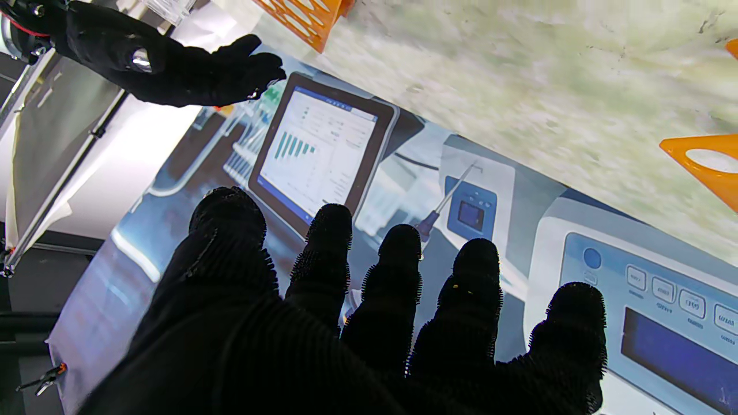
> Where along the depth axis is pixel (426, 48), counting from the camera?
11.8 in.
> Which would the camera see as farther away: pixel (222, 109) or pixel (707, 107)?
Pixel (222, 109) is deeper.
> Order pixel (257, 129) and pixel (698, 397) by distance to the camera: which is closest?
Pixel (698, 397) is closest.
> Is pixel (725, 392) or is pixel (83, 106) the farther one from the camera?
Pixel (83, 106), it's more distant.
